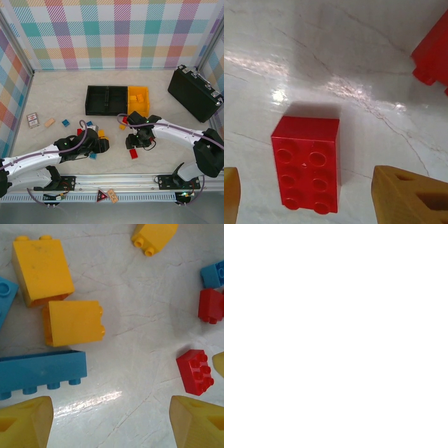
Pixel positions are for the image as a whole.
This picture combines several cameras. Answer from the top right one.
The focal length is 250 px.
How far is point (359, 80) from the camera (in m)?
0.12
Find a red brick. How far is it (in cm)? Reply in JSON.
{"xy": [307, 165], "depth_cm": 12.2}
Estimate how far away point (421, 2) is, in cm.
9.9
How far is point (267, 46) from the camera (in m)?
0.12
